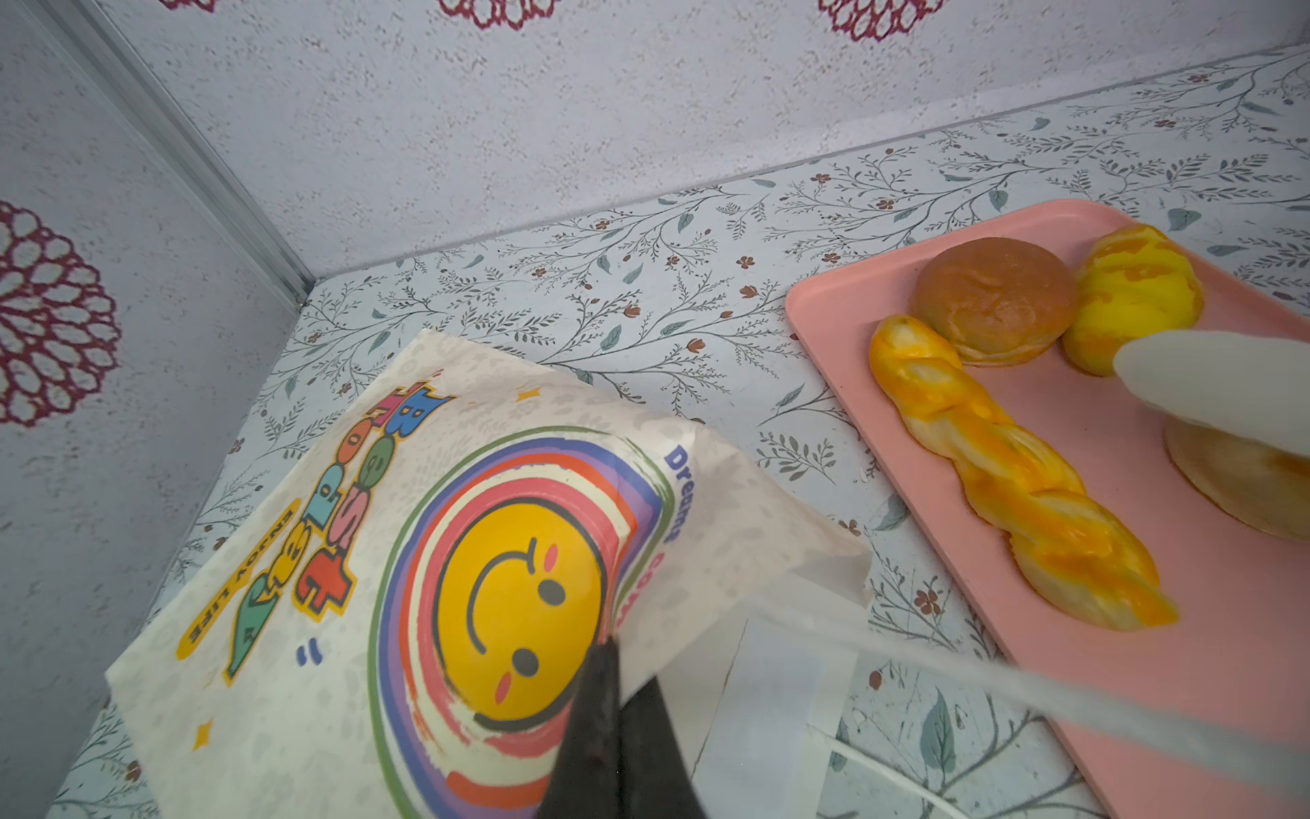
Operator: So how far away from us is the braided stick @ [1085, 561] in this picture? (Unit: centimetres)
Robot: 21.9 cm
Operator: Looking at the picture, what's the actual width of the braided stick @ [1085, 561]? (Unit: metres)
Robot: 0.051 m
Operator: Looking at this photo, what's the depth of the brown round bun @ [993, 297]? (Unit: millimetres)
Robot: 296 mm
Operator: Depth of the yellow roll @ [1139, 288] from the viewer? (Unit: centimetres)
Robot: 28.7 cm
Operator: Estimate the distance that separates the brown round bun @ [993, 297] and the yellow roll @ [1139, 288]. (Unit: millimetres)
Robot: 84 mm
